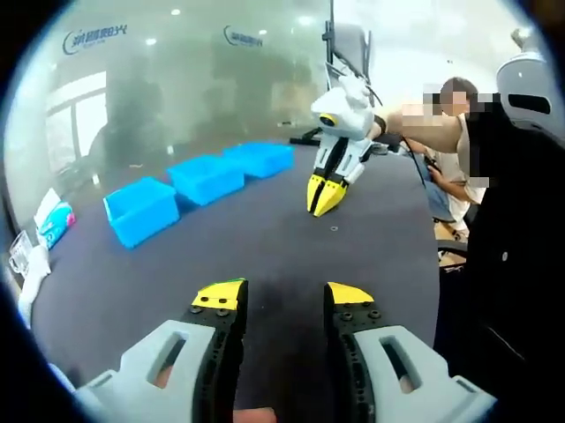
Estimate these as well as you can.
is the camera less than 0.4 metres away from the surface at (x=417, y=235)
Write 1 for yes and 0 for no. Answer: 1
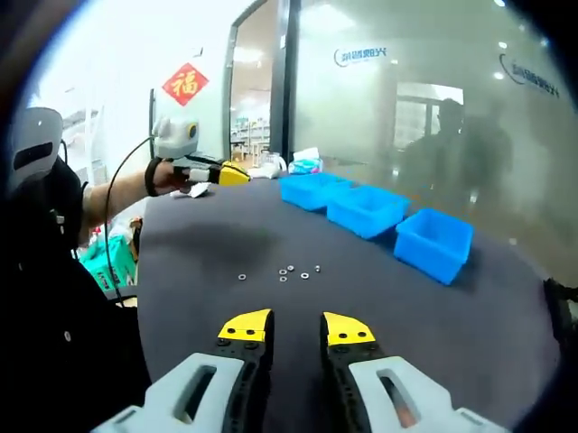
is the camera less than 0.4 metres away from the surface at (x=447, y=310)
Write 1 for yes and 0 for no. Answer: 1
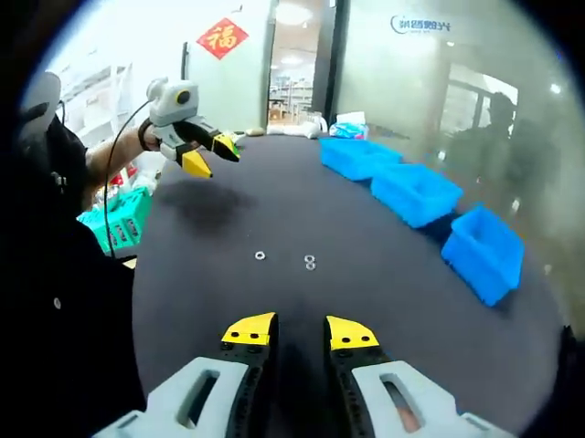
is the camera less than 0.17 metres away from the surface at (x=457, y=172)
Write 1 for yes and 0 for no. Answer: 0
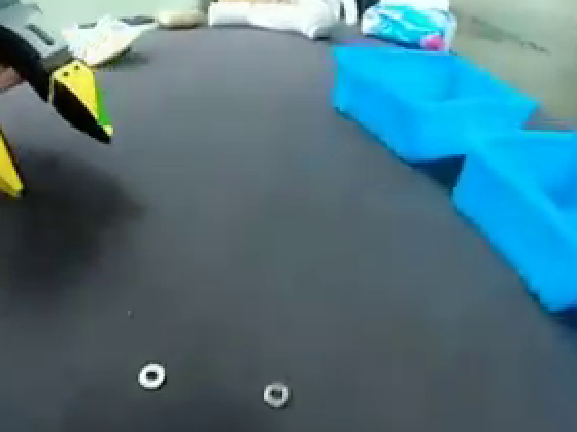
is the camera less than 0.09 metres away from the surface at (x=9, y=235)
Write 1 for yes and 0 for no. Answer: 0
